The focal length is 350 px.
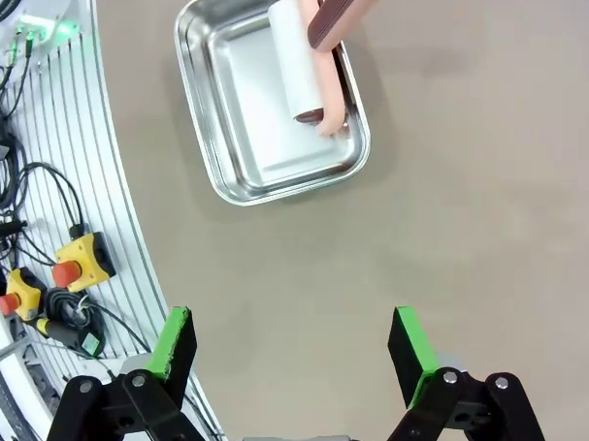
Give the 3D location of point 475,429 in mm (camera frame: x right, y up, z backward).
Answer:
(56, -65, -85)

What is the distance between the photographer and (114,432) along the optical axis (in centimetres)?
8.5

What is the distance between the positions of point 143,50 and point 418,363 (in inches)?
14.72

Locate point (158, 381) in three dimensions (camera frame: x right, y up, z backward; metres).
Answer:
(-0.041, -0.048, -0.092)

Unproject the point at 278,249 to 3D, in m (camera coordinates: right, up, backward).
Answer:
(-0.014, -0.027, -0.327)

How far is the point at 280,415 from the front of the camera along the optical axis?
35.7 centimetres

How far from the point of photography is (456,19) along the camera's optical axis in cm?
26.6

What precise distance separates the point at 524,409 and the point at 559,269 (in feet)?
0.96

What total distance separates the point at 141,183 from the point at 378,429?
0.38 m

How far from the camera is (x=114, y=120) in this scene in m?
0.34

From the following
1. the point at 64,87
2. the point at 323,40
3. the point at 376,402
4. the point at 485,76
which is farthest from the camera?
the point at 64,87

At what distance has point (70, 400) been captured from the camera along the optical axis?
7.6 centimetres

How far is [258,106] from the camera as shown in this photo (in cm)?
30.9

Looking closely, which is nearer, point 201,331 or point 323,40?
point 323,40

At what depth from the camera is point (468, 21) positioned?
0.866 feet

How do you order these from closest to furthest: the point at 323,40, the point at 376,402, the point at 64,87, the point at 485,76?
the point at 323,40
the point at 485,76
the point at 376,402
the point at 64,87

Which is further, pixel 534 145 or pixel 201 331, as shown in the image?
pixel 201 331

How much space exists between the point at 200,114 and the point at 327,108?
4.06 inches

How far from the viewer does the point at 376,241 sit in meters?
0.31

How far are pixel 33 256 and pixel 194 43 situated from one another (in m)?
0.57

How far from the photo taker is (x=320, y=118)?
282 millimetres

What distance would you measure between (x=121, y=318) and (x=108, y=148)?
0.29 metres
